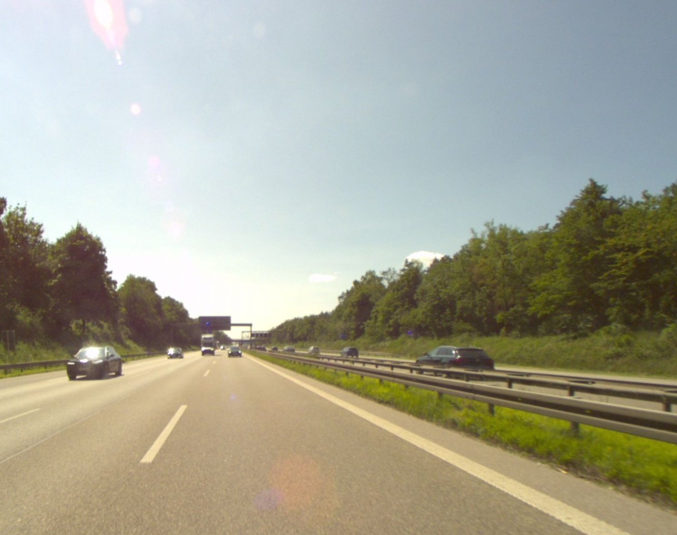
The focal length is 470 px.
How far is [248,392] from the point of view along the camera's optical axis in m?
14.9

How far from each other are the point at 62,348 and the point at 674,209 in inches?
2089

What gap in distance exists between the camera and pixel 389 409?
11.2 meters

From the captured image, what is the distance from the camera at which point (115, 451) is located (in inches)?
258

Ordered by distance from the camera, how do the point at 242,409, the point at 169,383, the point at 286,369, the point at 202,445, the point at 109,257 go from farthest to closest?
the point at 109,257, the point at 286,369, the point at 169,383, the point at 242,409, the point at 202,445

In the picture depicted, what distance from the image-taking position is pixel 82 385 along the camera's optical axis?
18.3 metres

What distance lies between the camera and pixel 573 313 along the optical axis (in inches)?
2030

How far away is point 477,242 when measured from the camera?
61.8 meters

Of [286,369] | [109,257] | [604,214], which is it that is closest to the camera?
[286,369]

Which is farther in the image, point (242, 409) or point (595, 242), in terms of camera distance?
point (595, 242)

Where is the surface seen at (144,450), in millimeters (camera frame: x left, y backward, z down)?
(3068, -6708, 2860)

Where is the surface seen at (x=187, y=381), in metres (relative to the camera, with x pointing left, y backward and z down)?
(6.85, -20.07, 5.06)

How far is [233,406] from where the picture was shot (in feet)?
38.4

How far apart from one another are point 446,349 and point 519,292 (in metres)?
11.0

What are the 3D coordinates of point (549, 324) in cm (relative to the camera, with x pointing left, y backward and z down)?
(-1948, -5285, 615)

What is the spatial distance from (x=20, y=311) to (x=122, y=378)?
25.7 meters

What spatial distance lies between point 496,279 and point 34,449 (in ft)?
185

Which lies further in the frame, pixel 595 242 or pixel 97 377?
pixel 595 242

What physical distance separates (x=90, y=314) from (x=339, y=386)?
45.2 metres

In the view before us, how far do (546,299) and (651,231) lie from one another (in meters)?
8.44

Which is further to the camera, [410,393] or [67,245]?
[67,245]

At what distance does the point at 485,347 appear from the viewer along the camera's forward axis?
5447 cm

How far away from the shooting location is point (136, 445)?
23.1ft
